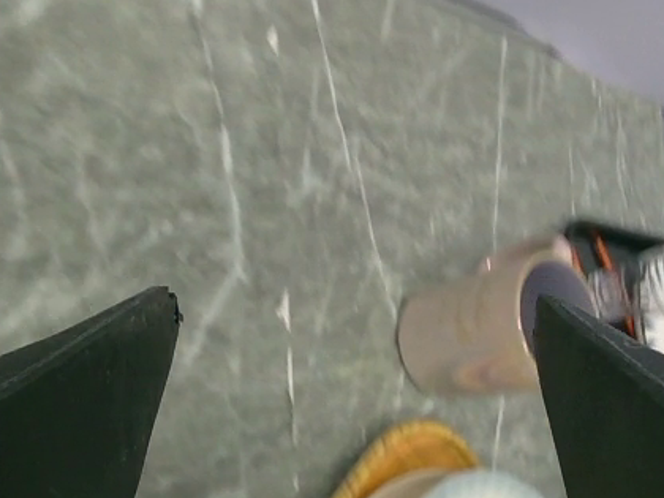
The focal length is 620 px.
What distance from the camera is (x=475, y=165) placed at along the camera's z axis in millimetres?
549

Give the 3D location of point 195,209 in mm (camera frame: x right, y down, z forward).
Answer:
(-83, -24, 386)

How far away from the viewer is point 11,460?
8.8 cm

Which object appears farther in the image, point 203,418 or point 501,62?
point 501,62

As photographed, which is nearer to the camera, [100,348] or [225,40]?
[100,348]

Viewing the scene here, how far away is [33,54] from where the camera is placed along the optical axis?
35.3 centimetres

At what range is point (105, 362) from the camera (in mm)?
114

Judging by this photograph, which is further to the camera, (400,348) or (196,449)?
(400,348)

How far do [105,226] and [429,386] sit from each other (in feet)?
0.79

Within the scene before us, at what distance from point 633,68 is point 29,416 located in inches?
30.98

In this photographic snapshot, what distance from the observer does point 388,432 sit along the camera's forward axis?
1.323 ft

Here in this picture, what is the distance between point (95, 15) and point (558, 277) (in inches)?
13.08

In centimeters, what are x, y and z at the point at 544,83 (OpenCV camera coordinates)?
(23.0, -17.9, 64.8)

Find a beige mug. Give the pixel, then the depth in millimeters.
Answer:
[468,331], 388 millimeters

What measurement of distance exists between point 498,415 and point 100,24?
0.40 metres

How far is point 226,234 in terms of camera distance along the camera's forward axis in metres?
0.40

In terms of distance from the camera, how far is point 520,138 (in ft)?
1.96

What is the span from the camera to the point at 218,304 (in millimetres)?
381
